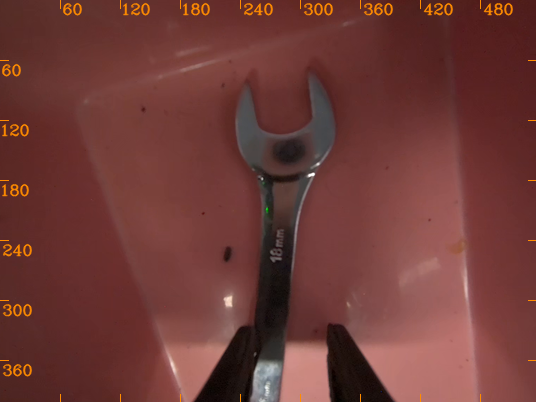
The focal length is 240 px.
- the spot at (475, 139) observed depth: 8.4 cm
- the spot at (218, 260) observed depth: 10.3 cm
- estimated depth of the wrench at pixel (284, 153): 9.2 cm
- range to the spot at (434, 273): 9.7 cm
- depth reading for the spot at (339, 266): 9.9 cm
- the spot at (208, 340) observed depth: 10.9 cm
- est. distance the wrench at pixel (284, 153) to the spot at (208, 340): 8.5 cm
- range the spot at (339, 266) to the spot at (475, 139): 6.7 cm
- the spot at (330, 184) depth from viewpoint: 9.4 cm
